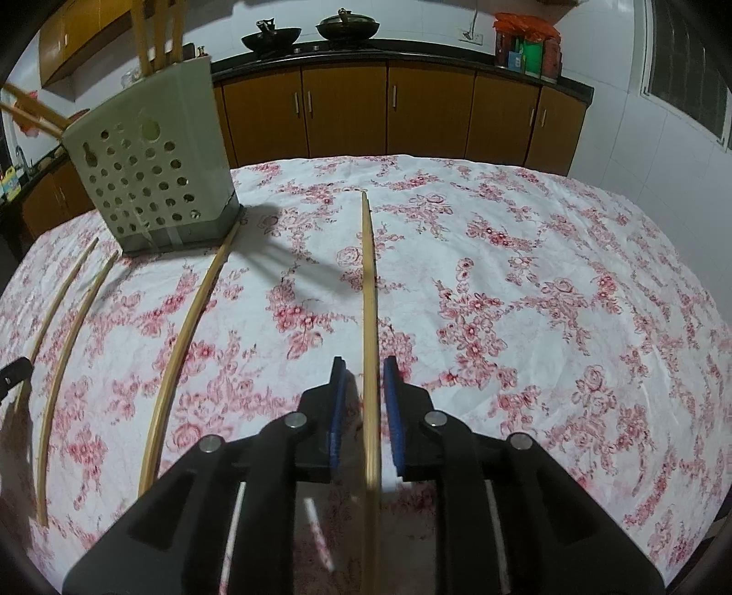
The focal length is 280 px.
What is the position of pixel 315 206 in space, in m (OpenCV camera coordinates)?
(-0.040, -0.078, 0.225)

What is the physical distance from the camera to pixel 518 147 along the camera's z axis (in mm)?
1173

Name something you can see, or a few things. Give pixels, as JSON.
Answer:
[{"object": "counter", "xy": [427, 55]}]

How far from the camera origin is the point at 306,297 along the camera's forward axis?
0.16m

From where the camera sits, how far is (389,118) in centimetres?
109.3

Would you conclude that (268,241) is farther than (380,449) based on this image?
Yes

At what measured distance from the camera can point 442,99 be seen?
1.01 meters

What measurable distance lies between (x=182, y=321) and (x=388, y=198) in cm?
19.0

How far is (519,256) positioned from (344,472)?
186 mm

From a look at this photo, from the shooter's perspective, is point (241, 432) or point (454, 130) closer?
point (241, 432)

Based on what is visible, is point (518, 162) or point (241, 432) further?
point (518, 162)

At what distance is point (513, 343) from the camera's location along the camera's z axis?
0.14 m

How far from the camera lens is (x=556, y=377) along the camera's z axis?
121 mm

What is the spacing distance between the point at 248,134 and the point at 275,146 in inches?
5.87

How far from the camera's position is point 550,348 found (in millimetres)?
134

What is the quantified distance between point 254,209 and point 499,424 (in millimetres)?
239

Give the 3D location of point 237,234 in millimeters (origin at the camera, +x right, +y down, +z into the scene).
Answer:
(-100, -51, 203)

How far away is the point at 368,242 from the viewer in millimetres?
190
